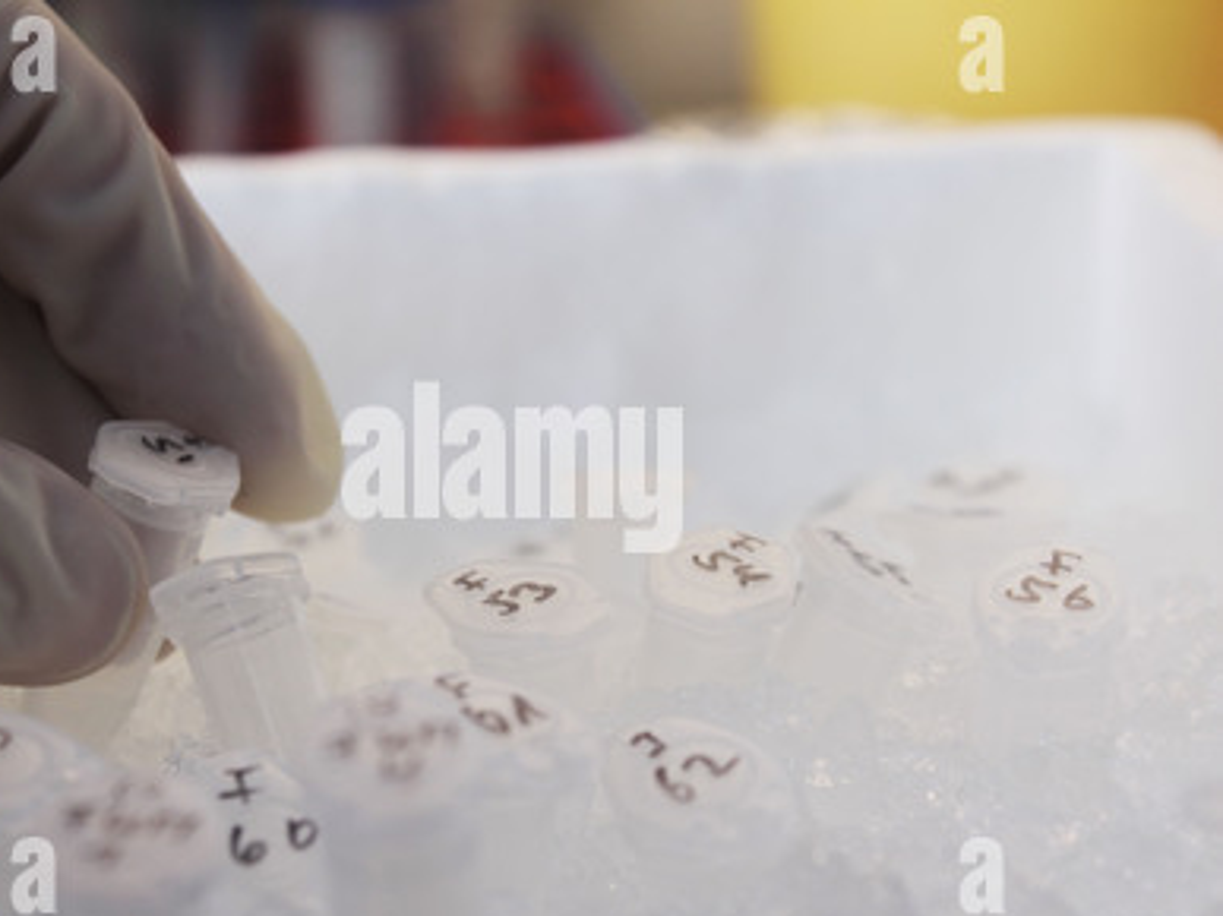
i need the depth for the microcentrifuge tube near [165, 538]
23.2 centimeters from the camera.

What's the microcentrifuge tube near [165, 538]'s width?
About 1.0 centimeters.

